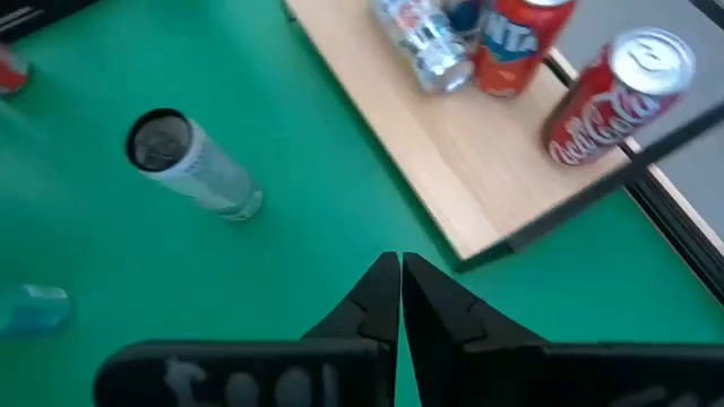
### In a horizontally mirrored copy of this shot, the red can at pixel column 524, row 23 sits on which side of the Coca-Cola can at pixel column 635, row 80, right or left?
right

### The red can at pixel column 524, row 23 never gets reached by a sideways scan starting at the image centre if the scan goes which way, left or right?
left

